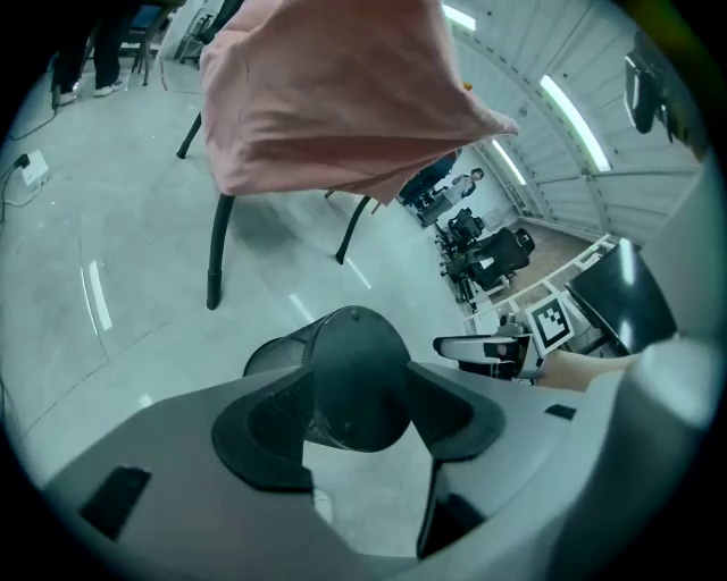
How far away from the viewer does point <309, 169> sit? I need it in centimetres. About 25.8 centimetres
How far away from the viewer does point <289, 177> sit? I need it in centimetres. About 24.9 centimetres
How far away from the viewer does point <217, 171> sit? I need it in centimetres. About 20.4 centimetres
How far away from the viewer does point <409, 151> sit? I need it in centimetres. About 30.1 centimetres
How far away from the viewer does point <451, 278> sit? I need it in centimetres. About 238.1 centimetres
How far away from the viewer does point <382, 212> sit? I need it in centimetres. About 157.5 centimetres
